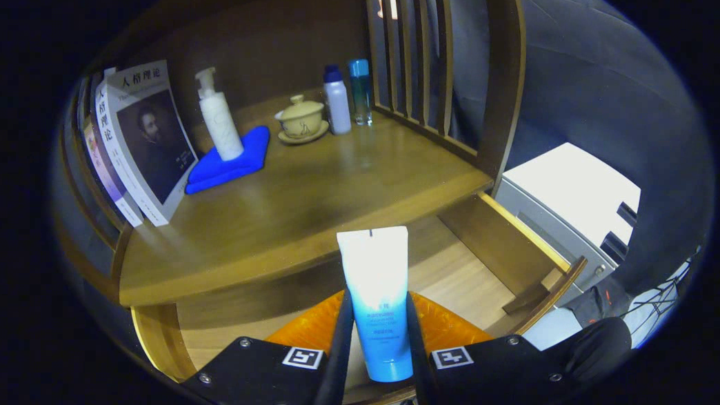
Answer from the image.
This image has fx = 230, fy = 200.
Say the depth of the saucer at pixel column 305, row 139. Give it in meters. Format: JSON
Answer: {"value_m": 0.340}
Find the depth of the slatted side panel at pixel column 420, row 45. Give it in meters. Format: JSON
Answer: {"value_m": 0.226}
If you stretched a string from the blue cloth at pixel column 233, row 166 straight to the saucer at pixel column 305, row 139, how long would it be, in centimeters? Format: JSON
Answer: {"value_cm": 12.4}
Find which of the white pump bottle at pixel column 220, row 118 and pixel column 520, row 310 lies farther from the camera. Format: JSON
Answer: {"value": "white pump bottle at pixel column 220, row 118"}
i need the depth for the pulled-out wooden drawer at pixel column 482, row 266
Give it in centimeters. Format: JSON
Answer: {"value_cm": 25.5}
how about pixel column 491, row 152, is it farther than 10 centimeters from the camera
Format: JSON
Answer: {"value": true}
